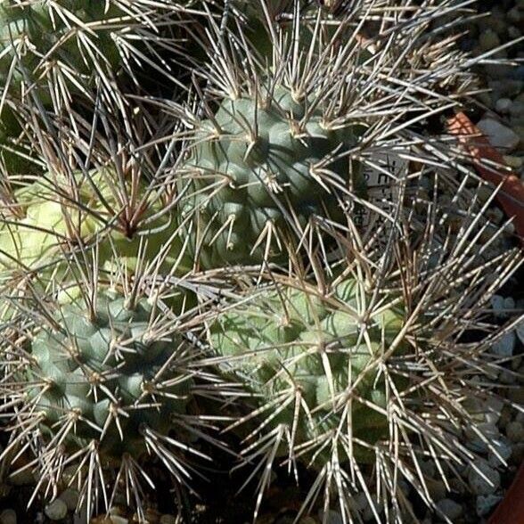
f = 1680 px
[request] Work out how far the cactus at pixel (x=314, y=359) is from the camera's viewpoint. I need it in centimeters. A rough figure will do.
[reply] 48 cm.
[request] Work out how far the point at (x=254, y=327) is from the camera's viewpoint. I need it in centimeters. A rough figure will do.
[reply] 49 cm.
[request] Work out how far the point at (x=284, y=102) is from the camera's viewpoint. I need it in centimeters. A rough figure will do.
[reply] 49 cm.
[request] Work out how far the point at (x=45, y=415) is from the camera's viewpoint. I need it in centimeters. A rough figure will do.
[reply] 48 cm.
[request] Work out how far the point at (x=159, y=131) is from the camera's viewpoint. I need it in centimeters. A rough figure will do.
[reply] 54 cm.
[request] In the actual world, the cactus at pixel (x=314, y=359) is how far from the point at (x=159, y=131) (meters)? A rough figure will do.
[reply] 0.10 m.
